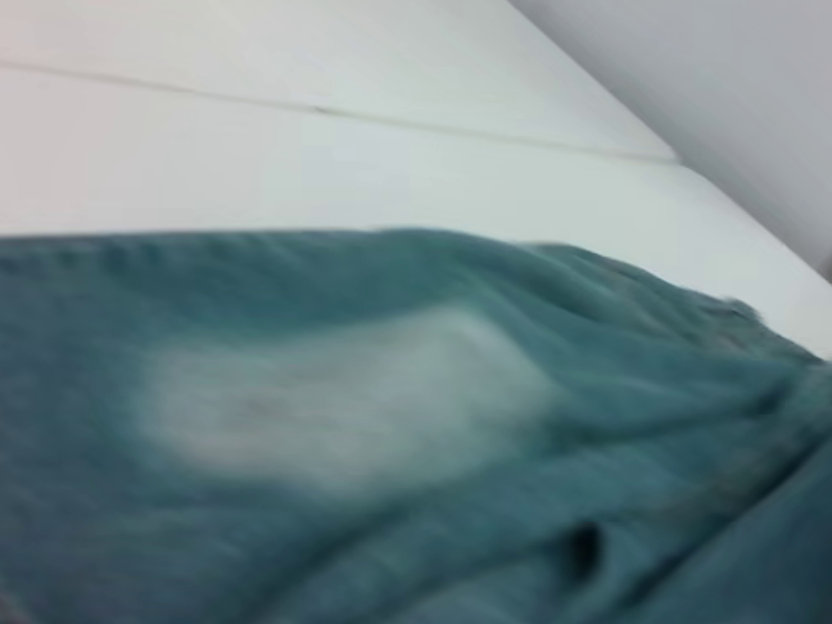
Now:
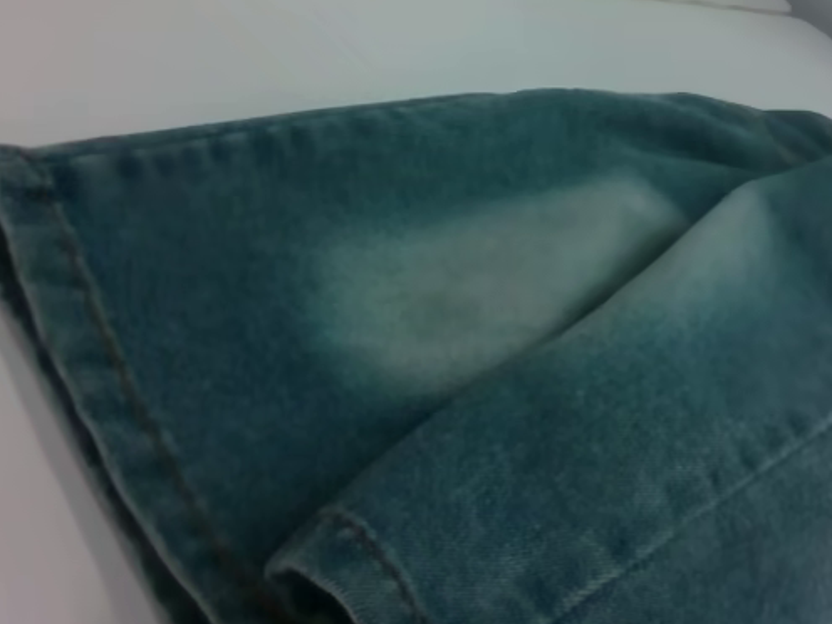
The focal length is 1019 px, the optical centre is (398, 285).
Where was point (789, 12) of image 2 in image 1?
[676, 161]
